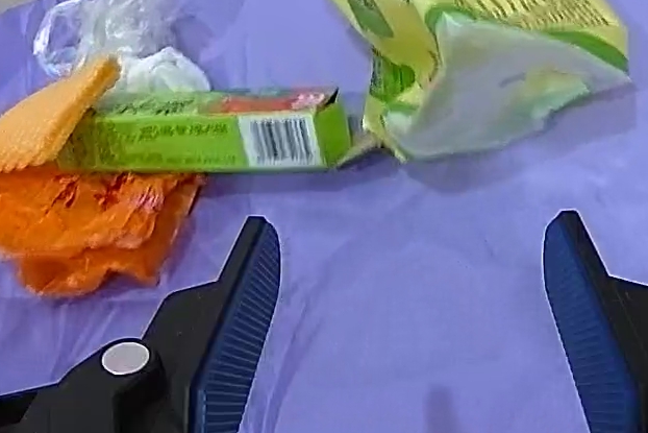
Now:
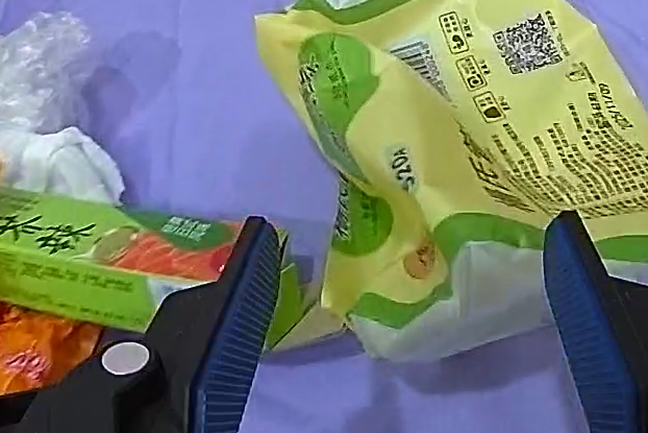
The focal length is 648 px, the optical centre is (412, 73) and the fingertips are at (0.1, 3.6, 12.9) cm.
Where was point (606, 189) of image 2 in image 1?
[553, 18]
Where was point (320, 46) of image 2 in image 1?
out of view
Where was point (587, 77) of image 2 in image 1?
out of view
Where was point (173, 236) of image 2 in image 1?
[254, 96]
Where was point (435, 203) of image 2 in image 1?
[441, 38]
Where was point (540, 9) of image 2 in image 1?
out of view
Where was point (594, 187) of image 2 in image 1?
[544, 18]
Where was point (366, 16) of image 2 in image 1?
out of view
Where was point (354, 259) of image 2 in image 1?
[386, 102]
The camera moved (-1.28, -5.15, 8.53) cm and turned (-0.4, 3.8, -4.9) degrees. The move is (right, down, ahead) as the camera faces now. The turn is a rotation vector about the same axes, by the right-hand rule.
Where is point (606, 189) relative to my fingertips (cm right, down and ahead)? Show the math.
In image 1: (553, 18)
Lens distortion: small
With the camera's turn undone = (553, 18) rotated by (0.4, -3.8, 4.9) degrees = (513, 24)
Parallax in y = 24 − 189 = -165 px
Pixels from centre = 24 − 73 = -49 px
Depth = (focal length × move down − pixels from centre × move ahead) ÷ parallax = (648 × (-5.15) − (-49) × 8.53) ÷ (-165) = (-3337.2 − (-417.97)) ÷ (-165) = -2919.23 ÷ (-165) = 17.7 cm
Right of the camera ≈ 5.6 cm
Down from the camera ≈ 3.3 cm
From the fingertips = (right, down, depth) − fingertips = (5.6, 3.3, 17.7) − (0.1, 3.6, 12.9) = (5.5, -0.3, 4.8) cm
Is that point where the fingertips would close? no
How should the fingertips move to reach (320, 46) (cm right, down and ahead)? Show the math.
In image 1: out of view, so can't triangulate
Depth ≈ 19.2 cm
Right of the camera = (x − centre x) × depth ÷ focal length = (320 − 412) × 19.2 ÷ 648 = -2.7 cm
Down from the camera = (y − centre y) × depth ÷ focal length = (46 − 73) × 19.2 ÷ 648 = -0.8 cm
From the fingertips = (right, down, depth) − fingertips = (-2.7, -0.8, 19.2) − (0.1, 3.6, 12.9) = (-2.8, -4.4, 6.3) cm
Is that point where the fingertips would close? no
